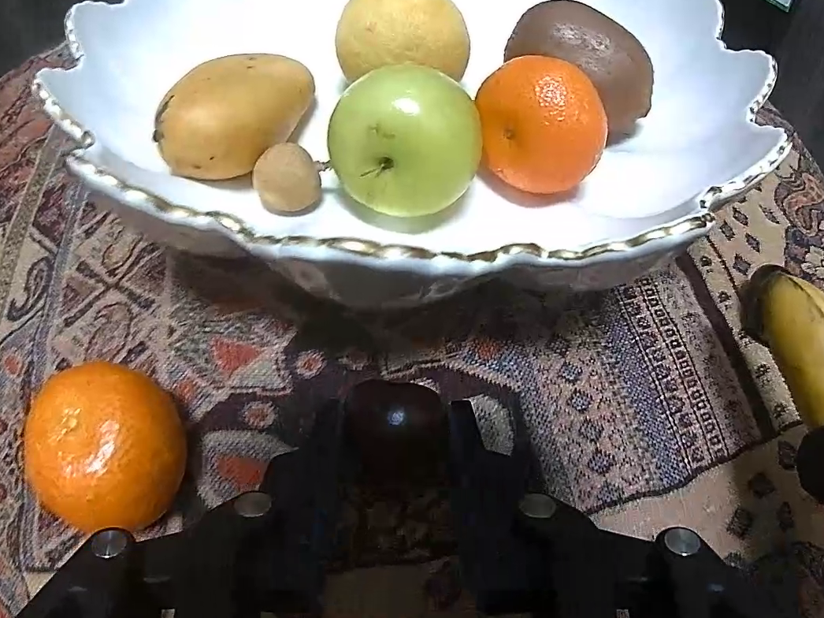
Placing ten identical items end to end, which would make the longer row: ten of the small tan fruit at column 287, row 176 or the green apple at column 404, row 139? the green apple
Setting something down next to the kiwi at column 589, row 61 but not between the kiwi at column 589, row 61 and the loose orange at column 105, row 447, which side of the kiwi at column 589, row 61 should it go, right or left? right
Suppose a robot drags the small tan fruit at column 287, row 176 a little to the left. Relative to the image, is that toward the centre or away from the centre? away from the centre
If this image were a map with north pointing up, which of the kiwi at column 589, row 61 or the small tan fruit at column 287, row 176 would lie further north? the kiwi
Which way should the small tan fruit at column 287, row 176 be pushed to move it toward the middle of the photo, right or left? right
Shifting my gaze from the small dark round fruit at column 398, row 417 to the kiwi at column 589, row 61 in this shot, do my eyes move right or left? right
